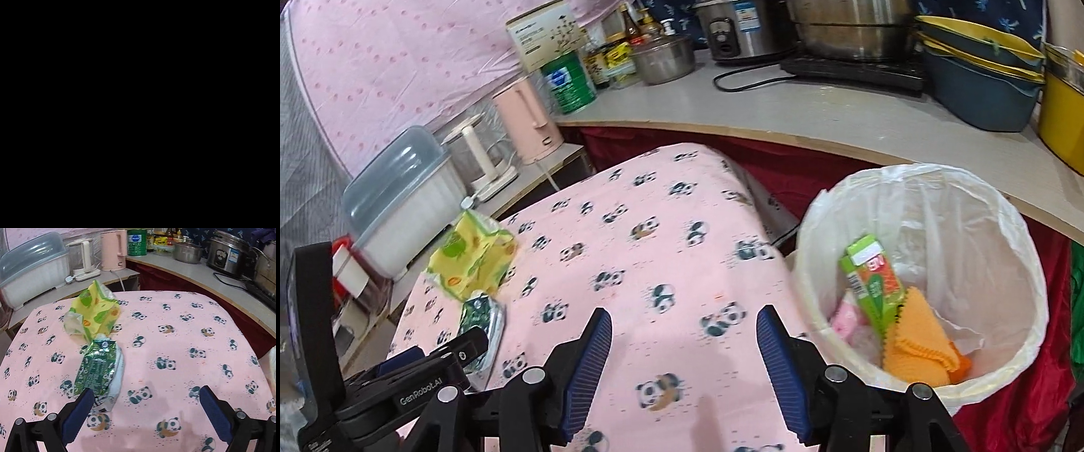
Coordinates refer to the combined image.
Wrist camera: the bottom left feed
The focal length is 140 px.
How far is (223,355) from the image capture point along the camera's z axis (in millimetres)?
243

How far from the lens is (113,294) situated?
0.32m

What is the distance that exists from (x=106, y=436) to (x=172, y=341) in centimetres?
21.3

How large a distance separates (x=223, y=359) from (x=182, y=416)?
150mm

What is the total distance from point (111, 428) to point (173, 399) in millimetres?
103

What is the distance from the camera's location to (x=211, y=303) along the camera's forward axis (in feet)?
1.25

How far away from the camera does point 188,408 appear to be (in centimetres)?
17.6

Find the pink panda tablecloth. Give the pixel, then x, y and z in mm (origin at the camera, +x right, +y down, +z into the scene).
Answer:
(178, 346), at (81, 13, 263)

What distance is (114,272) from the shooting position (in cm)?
67.7

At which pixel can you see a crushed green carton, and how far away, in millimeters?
(98, 368), 215 millimeters

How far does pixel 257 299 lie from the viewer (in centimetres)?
41.3

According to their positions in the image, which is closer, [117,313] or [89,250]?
[117,313]

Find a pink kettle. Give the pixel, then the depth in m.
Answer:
(115, 250), 0.610 m

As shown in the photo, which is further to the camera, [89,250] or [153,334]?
[89,250]

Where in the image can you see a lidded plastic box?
(33, 269)

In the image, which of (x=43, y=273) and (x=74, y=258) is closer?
(x=43, y=273)

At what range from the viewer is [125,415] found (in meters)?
0.17

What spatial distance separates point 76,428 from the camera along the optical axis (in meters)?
0.07

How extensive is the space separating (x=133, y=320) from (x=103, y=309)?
77mm

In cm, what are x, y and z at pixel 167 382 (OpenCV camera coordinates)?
(4.8, 6.9, 21.1)

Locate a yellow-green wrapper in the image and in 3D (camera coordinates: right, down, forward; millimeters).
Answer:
[94,311], at (-94, -63, 279)

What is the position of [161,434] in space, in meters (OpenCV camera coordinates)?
(0.030, 0.129, 0.151)
